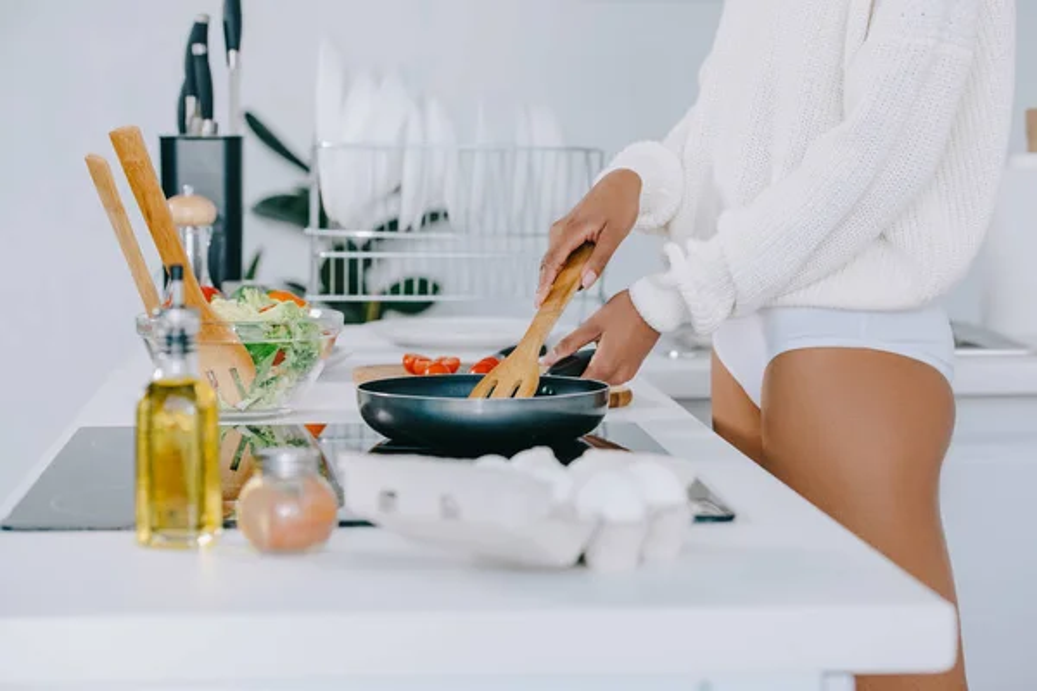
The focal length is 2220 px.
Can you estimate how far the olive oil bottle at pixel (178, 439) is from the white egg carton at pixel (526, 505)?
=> roughly 30 cm
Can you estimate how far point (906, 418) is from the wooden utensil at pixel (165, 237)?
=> roughly 78 cm
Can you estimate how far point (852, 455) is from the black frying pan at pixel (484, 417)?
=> roughly 46 cm
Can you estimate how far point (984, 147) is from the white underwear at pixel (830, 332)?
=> roughly 25 cm
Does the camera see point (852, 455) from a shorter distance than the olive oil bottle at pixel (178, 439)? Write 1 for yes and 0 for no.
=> 0
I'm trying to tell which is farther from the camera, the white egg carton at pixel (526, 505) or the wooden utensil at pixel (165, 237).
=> Farther: the wooden utensil
